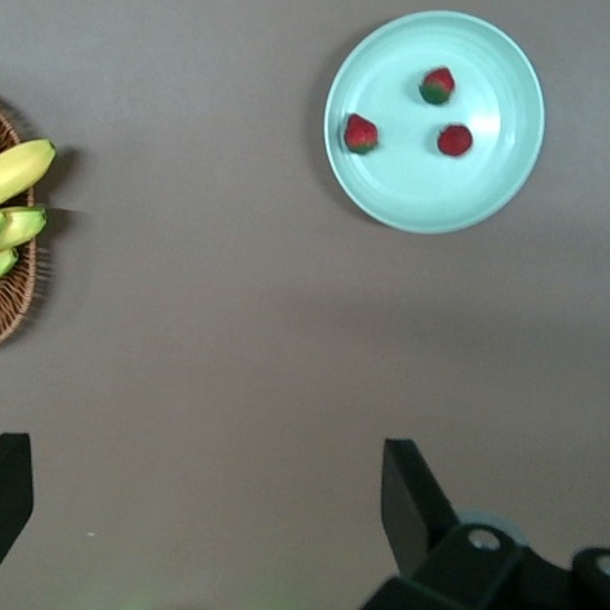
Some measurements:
width of the plate at (419,190) in scene (cm) = 19.9
